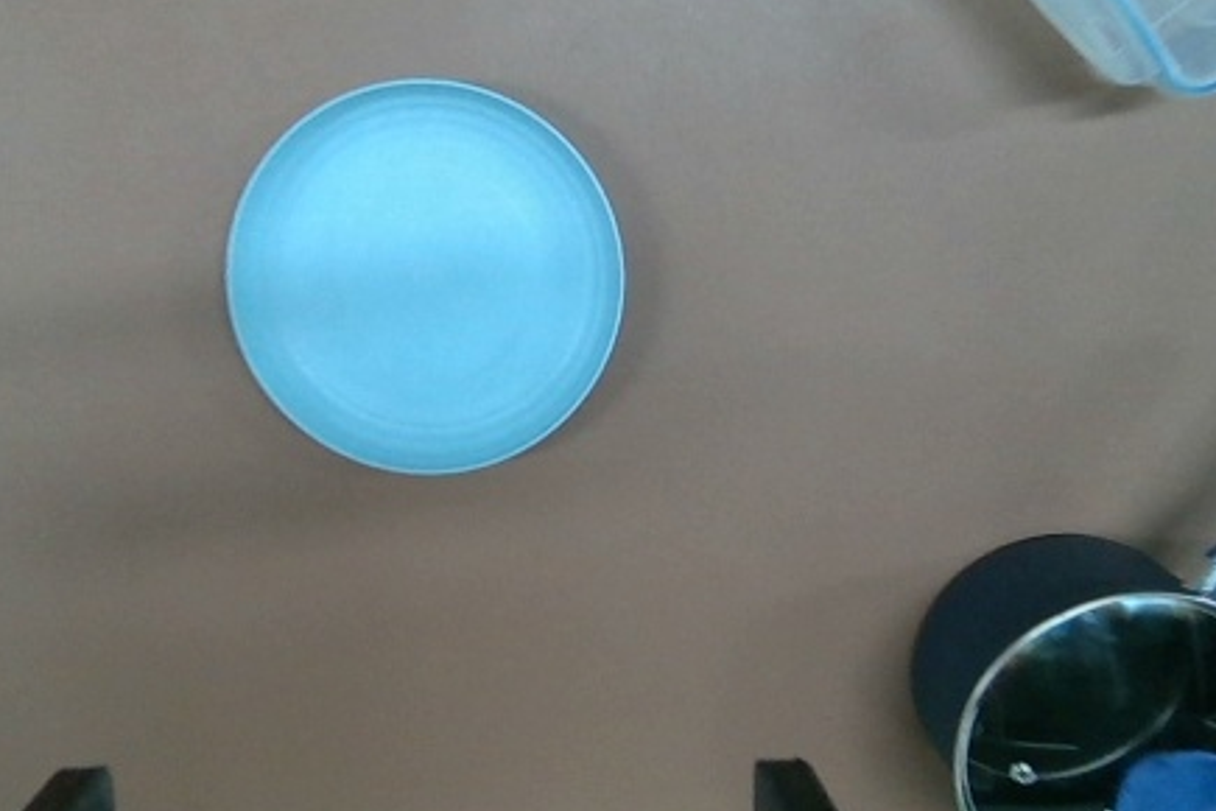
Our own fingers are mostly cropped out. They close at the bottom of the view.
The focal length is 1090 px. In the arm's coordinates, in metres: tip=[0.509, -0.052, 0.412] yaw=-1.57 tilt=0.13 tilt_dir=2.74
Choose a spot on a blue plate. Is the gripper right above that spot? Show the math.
Blue plate: at (426, 272)
Where the gripper would land: (523, 309)
Offset right in the picture ≈ -0.050 m
Offset up in the picture ≈ 0.019 m
Picture right, in the arm's axes = (cos(yaw), sin(yaw)) = (cos(-1.57), sin(-1.57)) = (0.001, -1.000)
Picture up, in the arm's axes = (-sin(yaw), cos(yaw)) = (1.000, 0.001)
Move = offset right · picture right + offset up · picture up = -0.050 · (0.001, -1.000) + 0.019 · (1.000, 0.001) = (0.019, 0.050) m
Target = tip + move = (0.509, -0.052) + (0.019, 0.050) = (0.528, -0.002) m
Length of the move = √(0.019² + 0.050²) = 0.053 m
Lined up (within 0.02 m)? 0.053 ≥ 0.02, so no
